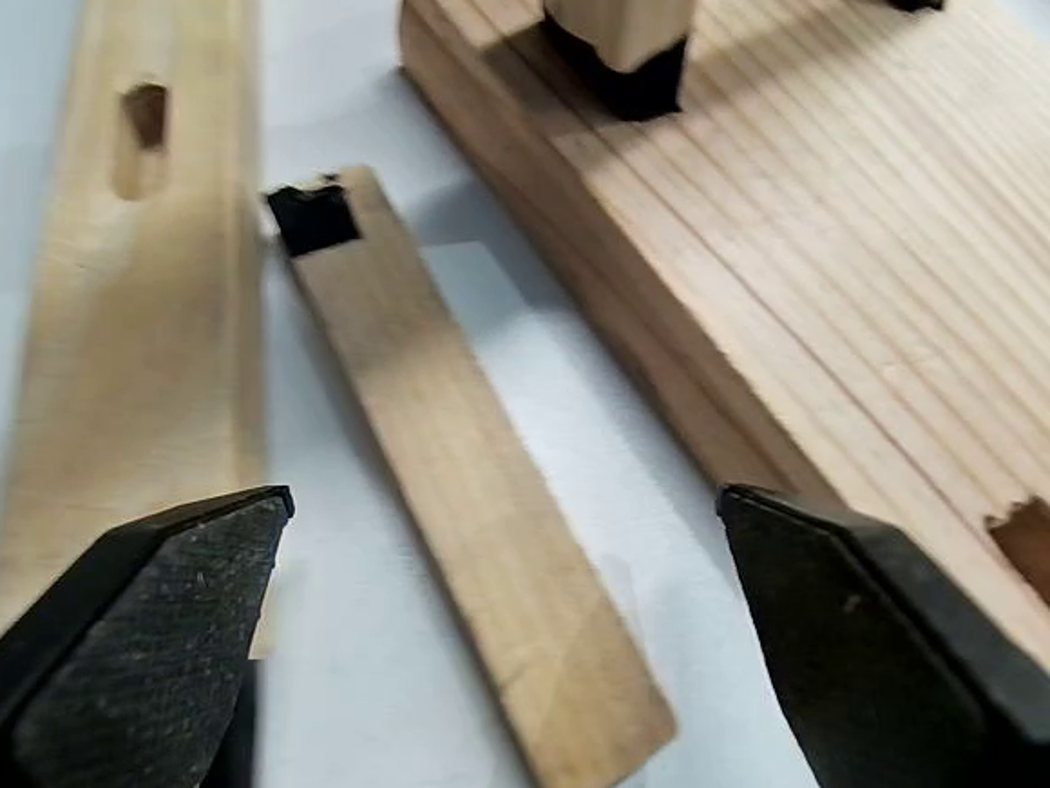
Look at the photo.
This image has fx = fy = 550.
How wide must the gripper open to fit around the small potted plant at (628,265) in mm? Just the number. No small potted plant visible.
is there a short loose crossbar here Yes.
